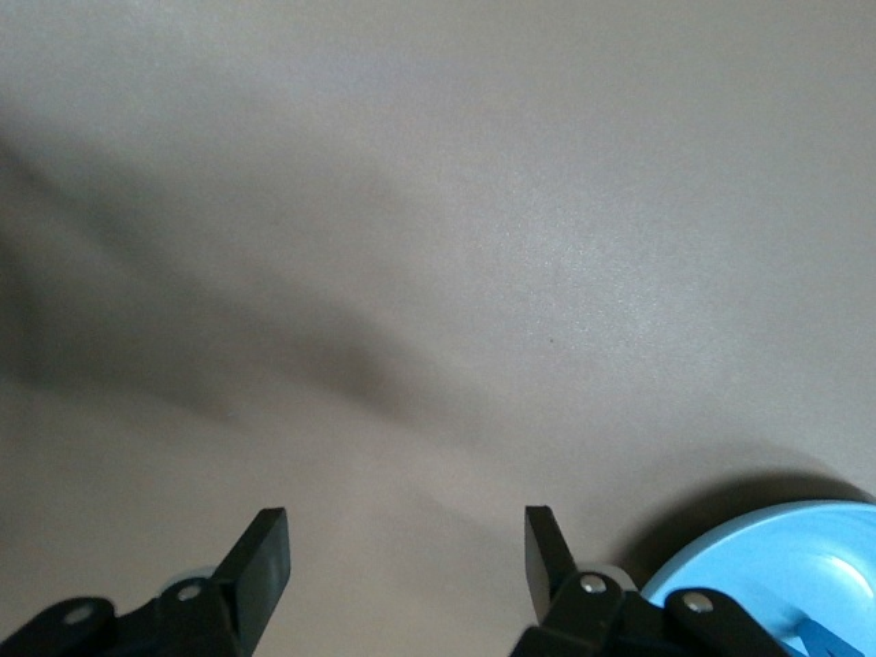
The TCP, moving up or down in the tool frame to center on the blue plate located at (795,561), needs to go 6 cm down.
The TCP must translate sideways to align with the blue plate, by 19 cm right.
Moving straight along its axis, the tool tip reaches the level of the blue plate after 8 cm.
